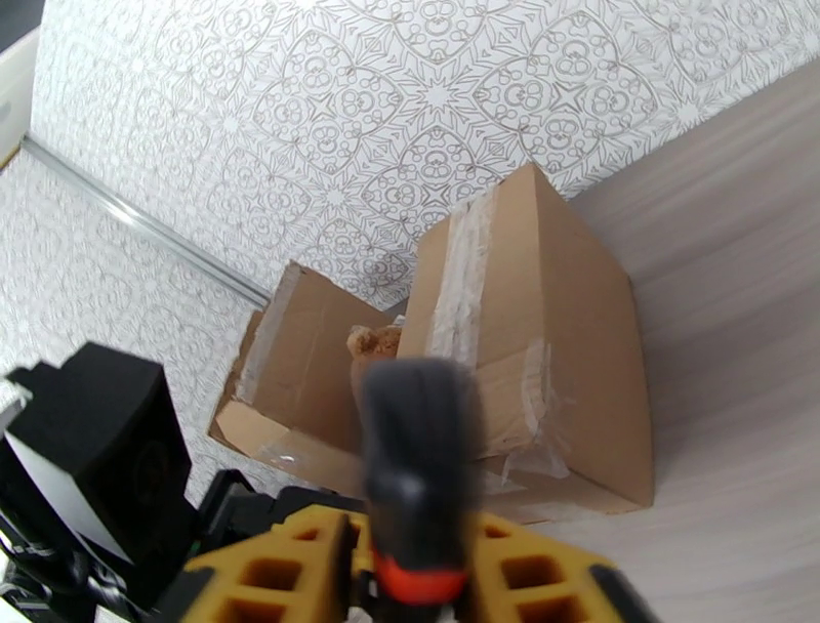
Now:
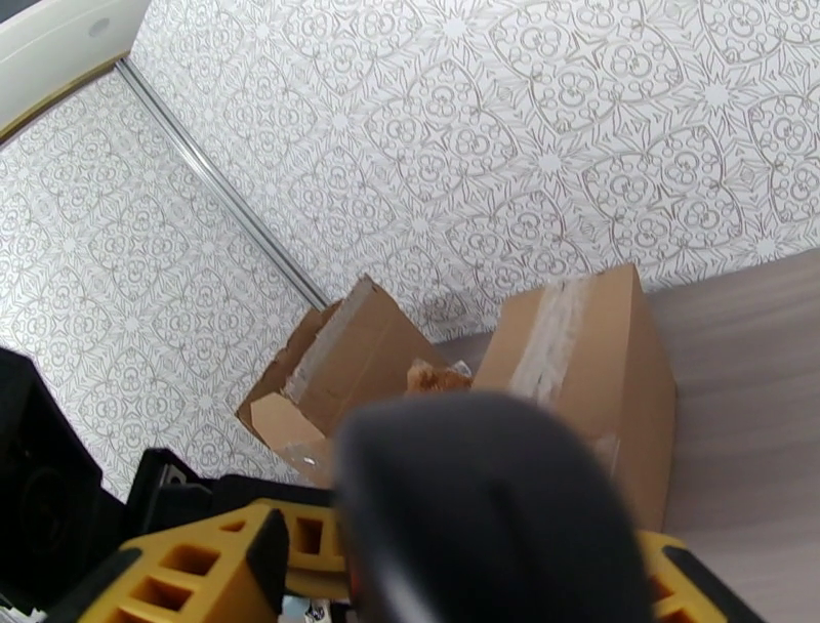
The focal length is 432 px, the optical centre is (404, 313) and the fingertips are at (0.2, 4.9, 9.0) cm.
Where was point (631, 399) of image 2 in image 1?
[558, 298]
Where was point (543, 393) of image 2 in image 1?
[464, 320]
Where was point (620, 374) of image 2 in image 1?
[536, 276]
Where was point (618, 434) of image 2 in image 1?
[547, 339]
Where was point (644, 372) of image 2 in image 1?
[572, 268]
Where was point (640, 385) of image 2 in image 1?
[569, 282]
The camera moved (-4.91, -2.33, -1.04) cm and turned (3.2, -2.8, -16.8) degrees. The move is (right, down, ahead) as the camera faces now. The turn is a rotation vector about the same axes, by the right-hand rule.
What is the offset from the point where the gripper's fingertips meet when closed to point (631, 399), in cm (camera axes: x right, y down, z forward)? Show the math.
In image 1: (558, 298)
Lens distortion: too large to triangulate
Depth by eye ≈ 24.7 cm
Right of the camera ≈ 14.9 cm
Down from the camera ≈ 5.6 cm
From the fingertips = (right, down, depth) - fingertips = (14.9, 5.6, 24.7) - (0.2, 4.9, 9.0) = (14.7, 0.7, 15.7) cm
If I closed now, would that point be between the fingertips? no
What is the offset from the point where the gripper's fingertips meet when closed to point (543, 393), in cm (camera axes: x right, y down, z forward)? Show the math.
In image 1: (464, 320)
Lens distortion: too large to triangulate
Depth by eye ≈ 28.1 cm
Right of the camera ≈ 9.6 cm
Down from the camera ≈ 5.5 cm
From the fingertips = (right, down, depth) - fingertips = (9.6, 5.5, 28.1) - (0.2, 4.9, 9.0) = (9.4, 0.6, 19.1) cm
If I closed now, would that point be between the fingertips? no
